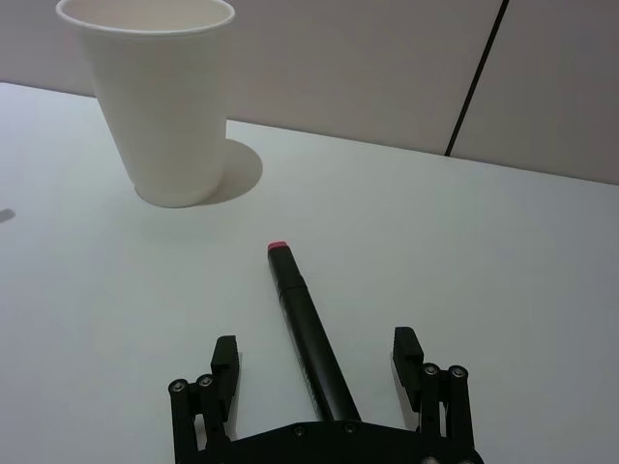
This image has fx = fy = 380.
distance between point [472, 298] and point [56, 230] (inches): 10.4
point [472, 298] camera depth (inches): 9.2
foreground pick, point [30, 68] vs point [208, 201]: point [208, 201]
point [56, 230] camera distance (inches): 9.5
lens-to-point [180, 188] distance (inches): 10.1
point [302, 257] distance from viewpoint (inches): 9.6
point [115, 226] depth estimate (inches): 9.8
